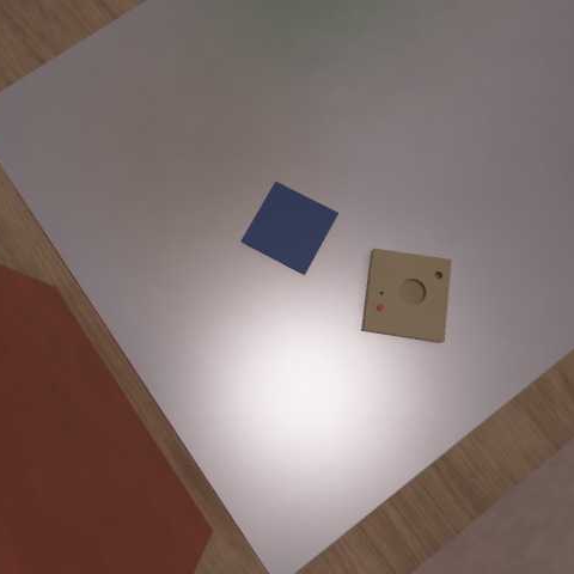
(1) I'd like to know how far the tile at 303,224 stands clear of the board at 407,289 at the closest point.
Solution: 6 cm
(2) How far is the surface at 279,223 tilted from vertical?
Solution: 90 degrees
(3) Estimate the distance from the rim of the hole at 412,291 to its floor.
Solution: 1 cm
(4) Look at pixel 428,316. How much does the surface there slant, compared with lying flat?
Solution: 0 degrees
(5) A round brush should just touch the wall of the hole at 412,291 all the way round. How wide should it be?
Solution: 3 cm
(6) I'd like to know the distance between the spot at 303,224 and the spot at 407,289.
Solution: 15 cm
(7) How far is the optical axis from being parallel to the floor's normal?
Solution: 12 degrees
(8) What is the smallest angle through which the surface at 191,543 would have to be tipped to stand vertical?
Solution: 0 degrees
